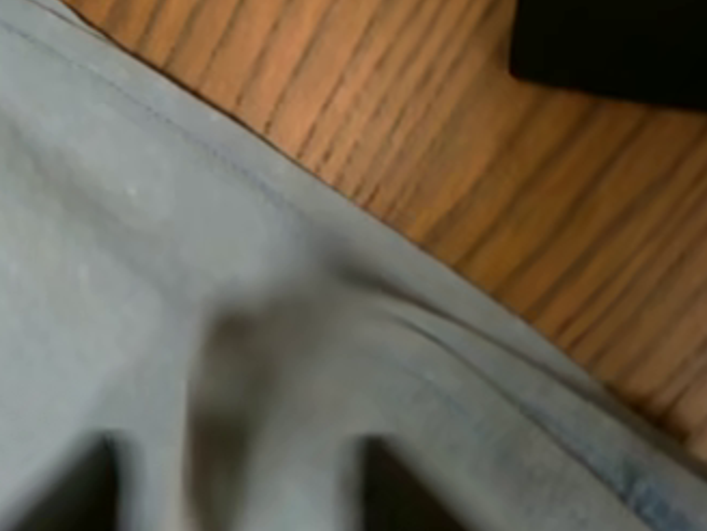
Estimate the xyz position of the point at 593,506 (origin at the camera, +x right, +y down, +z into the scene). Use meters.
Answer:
(0.055, 0.056, 0.178)

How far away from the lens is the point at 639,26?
0.145m

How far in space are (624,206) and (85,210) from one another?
0.431 ft

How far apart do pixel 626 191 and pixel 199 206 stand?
99 millimetres

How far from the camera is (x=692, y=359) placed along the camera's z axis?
16.8 cm

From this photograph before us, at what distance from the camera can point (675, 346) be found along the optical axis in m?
0.168

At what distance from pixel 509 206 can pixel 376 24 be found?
0.169ft

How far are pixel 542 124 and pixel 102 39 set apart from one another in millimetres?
109

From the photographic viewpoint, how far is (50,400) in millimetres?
193

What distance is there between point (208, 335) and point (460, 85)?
88mm

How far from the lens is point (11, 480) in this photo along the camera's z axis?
0.659ft

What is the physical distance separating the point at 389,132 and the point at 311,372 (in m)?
0.062

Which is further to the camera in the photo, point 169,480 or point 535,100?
point 169,480

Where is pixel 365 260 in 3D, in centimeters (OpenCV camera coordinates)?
(0.2, -0.1, 17.2)

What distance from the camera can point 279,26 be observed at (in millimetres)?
164

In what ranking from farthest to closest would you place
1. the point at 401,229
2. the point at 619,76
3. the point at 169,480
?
the point at 169,480, the point at 401,229, the point at 619,76

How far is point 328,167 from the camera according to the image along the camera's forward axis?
170 millimetres

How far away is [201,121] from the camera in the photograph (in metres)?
0.170

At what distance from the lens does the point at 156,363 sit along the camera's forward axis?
0.186 m

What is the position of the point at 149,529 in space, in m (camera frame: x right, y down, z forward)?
(-0.058, 0.074, 0.196)

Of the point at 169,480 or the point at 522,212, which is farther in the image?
the point at 169,480

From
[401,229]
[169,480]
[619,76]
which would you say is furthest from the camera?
[169,480]

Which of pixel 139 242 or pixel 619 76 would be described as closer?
pixel 619 76
